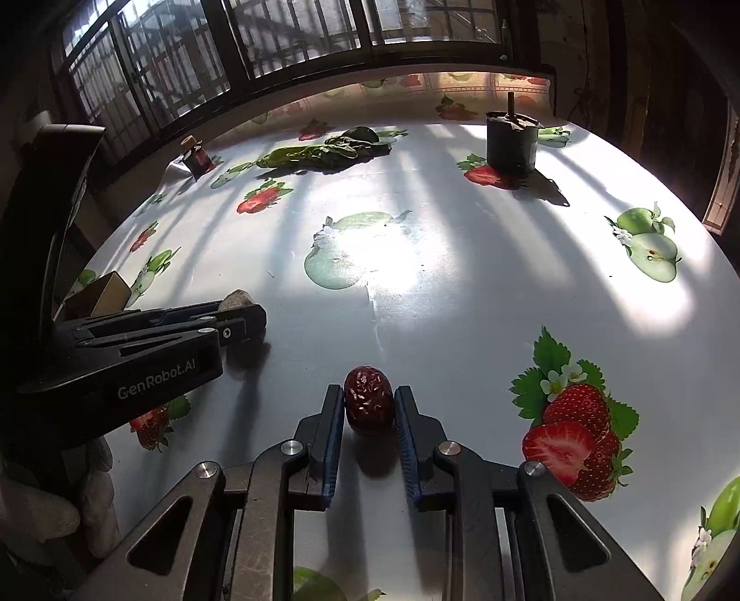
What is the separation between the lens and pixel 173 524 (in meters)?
0.04

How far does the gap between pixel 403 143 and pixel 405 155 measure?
0.158ft

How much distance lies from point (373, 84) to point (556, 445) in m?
0.57

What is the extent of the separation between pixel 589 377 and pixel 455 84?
1.673 feet

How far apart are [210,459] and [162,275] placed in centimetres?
22.4

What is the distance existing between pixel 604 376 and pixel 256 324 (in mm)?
195

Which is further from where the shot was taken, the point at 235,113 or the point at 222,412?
the point at 235,113

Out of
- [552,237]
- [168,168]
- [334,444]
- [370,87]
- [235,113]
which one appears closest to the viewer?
[334,444]

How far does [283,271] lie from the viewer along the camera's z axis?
20.1 centimetres

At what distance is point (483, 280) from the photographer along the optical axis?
0.526ft

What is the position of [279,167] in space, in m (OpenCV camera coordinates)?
(-0.124, -0.217, 0.352)

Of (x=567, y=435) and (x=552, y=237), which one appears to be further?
(x=552, y=237)

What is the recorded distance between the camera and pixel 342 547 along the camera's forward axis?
91 millimetres

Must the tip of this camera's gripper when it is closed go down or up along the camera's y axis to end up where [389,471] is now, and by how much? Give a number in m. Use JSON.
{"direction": "down", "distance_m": 0.029}

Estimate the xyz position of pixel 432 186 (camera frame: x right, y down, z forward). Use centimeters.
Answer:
(6.2, -12.2, 23.6)

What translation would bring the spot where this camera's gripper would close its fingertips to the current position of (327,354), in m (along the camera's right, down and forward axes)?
(-0.022, -0.018, 0.022)

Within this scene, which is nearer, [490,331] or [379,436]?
[379,436]

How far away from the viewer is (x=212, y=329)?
0.11 metres

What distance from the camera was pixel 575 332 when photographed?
125 millimetres

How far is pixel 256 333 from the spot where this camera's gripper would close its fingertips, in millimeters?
74

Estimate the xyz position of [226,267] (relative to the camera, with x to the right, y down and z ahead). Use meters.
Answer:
(-0.119, -0.044, 0.221)

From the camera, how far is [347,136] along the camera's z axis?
308mm

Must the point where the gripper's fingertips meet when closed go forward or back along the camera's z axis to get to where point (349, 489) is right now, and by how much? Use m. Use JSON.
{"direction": "back", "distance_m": 0.022}

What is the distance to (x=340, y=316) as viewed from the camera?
0.540 feet

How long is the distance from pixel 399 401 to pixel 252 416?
82 millimetres

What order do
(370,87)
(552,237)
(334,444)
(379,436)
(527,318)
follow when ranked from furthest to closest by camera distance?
(370,87) > (552,237) > (527,318) > (379,436) > (334,444)

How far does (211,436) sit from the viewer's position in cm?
13.3
